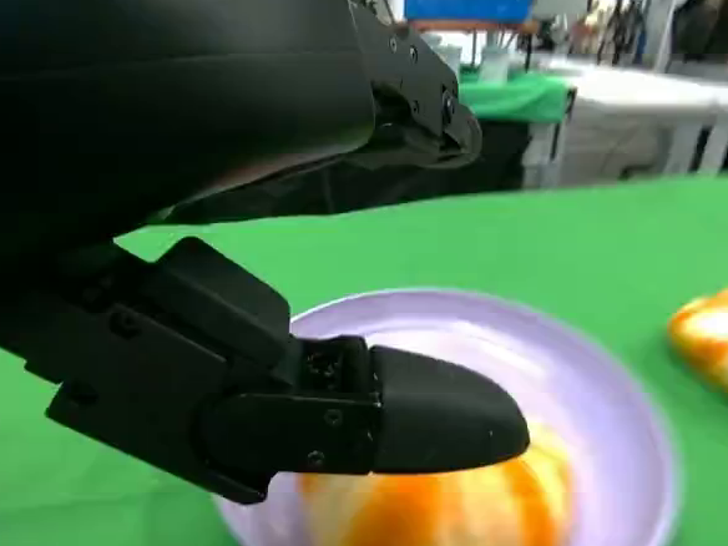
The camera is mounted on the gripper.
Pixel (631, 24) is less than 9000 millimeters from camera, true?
Yes
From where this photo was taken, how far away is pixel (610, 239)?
Pixel (610, 239) appears at a camera distance of 449 millimeters.
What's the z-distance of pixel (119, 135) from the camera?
Looking through the camera, pixel (119, 135) is about 60 millimeters away.
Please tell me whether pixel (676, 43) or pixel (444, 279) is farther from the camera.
Given pixel (676, 43) and pixel (444, 279), the farther one from the lens is pixel (676, 43).
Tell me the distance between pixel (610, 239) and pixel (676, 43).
The Euclidean distance from pixel (610, 239) to pixel (676, 43) measures 2575 millimeters.
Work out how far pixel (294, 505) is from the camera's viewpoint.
Pixel (294, 505) lies at roughly 195 millimeters from the camera.
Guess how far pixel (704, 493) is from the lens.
In camera coordinates, pixel (704, 493) has a depth of 199 millimeters.
